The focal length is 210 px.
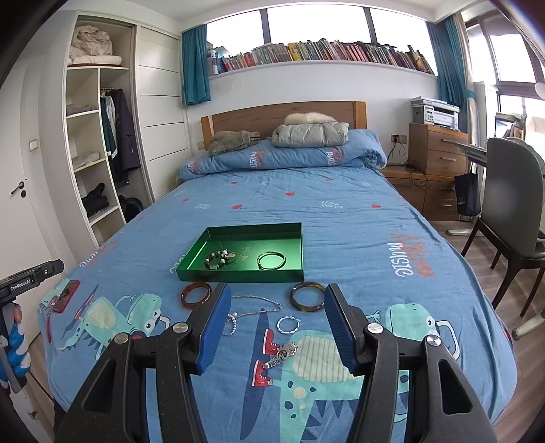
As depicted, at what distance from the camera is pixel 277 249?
21.67 inches

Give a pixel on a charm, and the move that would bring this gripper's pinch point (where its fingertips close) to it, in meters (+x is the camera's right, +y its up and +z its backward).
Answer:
(282, 354), offset (0.006, -0.159, -0.166)

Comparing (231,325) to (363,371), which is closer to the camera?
(363,371)

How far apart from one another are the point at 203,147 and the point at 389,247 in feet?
6.788

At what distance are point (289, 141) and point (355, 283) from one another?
1.188 m

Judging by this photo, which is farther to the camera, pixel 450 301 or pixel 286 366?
pixel 450 301

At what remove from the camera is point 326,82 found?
4.931 ft

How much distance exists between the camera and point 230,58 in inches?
59.81

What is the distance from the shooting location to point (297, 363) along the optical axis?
28.1cm

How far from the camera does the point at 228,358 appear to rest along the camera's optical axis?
0.294 m

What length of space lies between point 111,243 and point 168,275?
493mm

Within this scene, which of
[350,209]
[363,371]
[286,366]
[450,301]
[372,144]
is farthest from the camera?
[372,144]

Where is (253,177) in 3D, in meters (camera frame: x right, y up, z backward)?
(-0.151, 0.353, -1.300)

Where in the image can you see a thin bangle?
[271, 260]

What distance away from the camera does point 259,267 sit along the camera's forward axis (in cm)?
49.1

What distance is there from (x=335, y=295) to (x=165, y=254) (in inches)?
24.31

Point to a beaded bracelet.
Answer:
(220,259)

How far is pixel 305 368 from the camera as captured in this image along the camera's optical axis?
27.0cm

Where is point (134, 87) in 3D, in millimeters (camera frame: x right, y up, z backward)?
(-1142, 1162, -1073)

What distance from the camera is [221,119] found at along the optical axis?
177.3 centimetres

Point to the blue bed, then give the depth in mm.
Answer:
(341, 211), 737 mm
